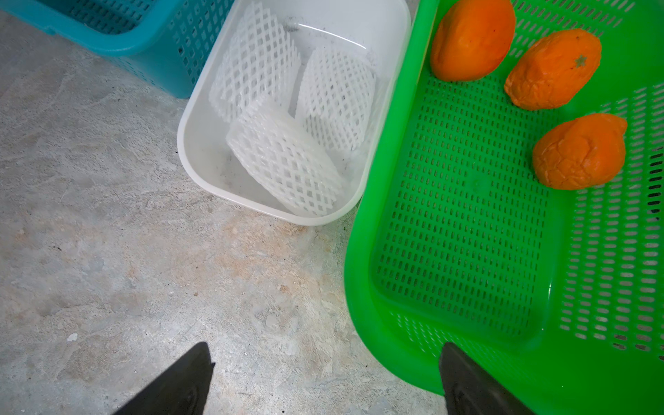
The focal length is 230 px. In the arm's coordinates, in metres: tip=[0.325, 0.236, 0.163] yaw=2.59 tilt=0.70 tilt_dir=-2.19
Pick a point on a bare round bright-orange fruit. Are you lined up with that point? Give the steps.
Bare round bright-orange fruit: at (579, 151)
Where the gripper would land if it went straight down: (315, 308)
Offset right in the image ≈ 0.247 m
Offset up in the image ≈ 0.139 m
Image right, in the arm's axes = (cos(yaw), sin(yaw)) = (cos(2.59), sin(2.59)) = (-0.852, 0.524)
Image up, in the arm's axes = (-sin(yaw), cos(yaw)) = (-0.524, -0.852)
Move = offset right * image right + offset up * image up = 0.247 * (-0.852, 0.524) + 0.139 * (-0.524, -0.852) = (-0.283, 0.011) m
Target = tip + move = (0.325, 0.236) + (-0.283, 0.011) = (0.042, 0.247) m
Distance to move = sqrt((-0.283)^2 + 0.011^2) = 0.283 m
Lined up (within 0.02 m)? 0.283 >= 0.02, so no
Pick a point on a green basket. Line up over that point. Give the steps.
Green basket: at (492, 263)
Where the gripper would land if it went straight down: (315, 308)
Offset right in the image ≈ 0.192 m
Offset up in the image ≈ 0.045 m
Image right, in the arm's axes = (cos(yaw), sin(yaw)) = (cos(2.59), sin(2.59)) = (-0.852, 0.524)
Image up, in the arm's axes = (-sin(yaw), cos(yaw)) = (-0.524, -0.852)
Move = offset right * image right + offset up * image up = 0.192 * (-0.852, 0.524) + 0.045 * (-0.524, -0.852) = (-0.187, 0.062) m
Target = tip + move = (0.325, 0.236) + (-0.187, 0.062) = (0.138, 0.298) m
Distance to move = sqrt((-0.187)^2 + 0.062^2) = 0.197 m
Lined up to begin with (within 0.02 m)? 0.197 >= 0.02, so no
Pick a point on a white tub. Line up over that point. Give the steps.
White tub: at (365, 26)
Where the gripper would land if it went straight down: (315, 308)
Offset right in the image ≈ 0.052 m
Offset up in the image ≈ 0.291 m
Image right, in the arm's axes = (cos(yaw), sin(yaw)) = (cos(2.59), sin(2.59)) = (-0.852, 0.524)
Image up, in the arm's axes = (-sin(yaw), cos(yaw)) = (-0.524, -0.852)
Move = offset right * image right + offset up * image up = 0.052 * (-0.852, 0.524) + 0.291 * (-0.524, -0.852) = (-0.197, -0.221) m
Target = tip + move = (0.325, 0.236) + (-0.197, -0.221) = (0.128, 0.015) m
Distance to move = sqrt((-0.197)^2 + (-0.221)^2) = 0.296 m
Lined up to begin with (within 0.02 m)? 0.296 >= 0.02, so no
